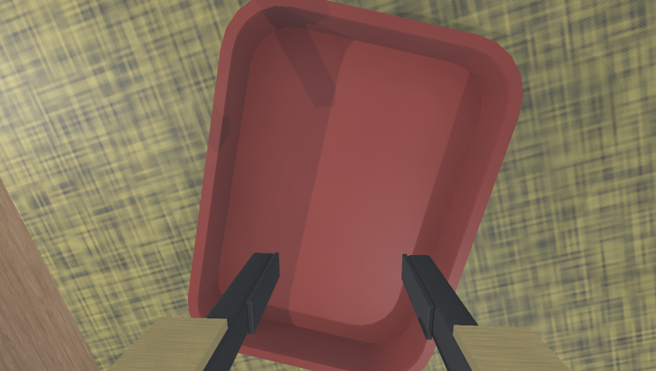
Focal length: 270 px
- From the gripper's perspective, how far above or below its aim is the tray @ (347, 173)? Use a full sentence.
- According to the wrist camera, the tray sits relative to the claw's center line at 32 millimeters up.
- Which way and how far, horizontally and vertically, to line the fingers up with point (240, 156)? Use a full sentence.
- You point straight at point (240, 156) after moving 84 millimeters left and 46 millimeters up.
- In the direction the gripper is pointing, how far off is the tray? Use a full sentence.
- The approach depth from the fingertips to the tray is about 96 millimeters.
